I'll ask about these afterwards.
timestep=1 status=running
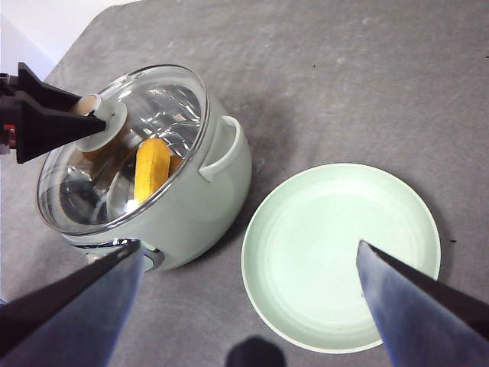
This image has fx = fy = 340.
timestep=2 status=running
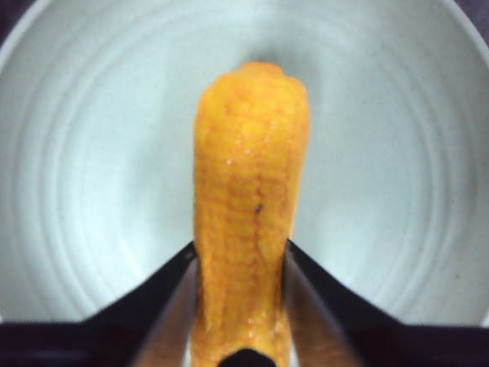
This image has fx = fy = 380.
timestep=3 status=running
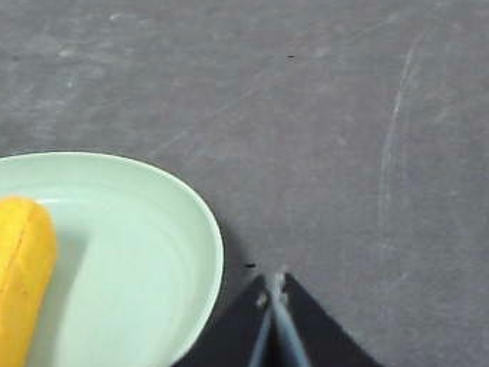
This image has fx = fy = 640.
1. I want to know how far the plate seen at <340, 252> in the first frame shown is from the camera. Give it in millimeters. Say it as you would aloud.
Three hundred sixty-three millimetres.
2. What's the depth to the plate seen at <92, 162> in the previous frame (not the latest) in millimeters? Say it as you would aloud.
One hundred forty-nine millimetres.
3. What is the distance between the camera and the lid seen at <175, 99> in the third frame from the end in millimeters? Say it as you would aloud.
Four hundred fifty-three millimetres.
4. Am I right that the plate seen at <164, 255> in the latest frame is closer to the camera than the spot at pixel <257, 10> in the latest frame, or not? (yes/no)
Yes.
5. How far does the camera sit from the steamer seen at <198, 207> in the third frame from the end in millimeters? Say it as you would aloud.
Three hundred sixty-one millimetres.
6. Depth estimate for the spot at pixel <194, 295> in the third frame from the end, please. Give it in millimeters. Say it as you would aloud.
Eighty-eight millimetres.
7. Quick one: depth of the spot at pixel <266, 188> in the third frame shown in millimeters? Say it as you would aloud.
Three hundred sixty-five millimetres.
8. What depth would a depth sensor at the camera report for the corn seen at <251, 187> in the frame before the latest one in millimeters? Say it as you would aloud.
One hundred ten millimetres.
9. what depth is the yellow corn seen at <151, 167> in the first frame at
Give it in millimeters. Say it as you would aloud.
Four hundred thirty-four millimetres.
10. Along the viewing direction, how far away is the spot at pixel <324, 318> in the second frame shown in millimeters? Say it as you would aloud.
Eighty-eight millimetres.
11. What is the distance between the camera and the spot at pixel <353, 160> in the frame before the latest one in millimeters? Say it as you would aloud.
One hundred fifty-nine millimetres.
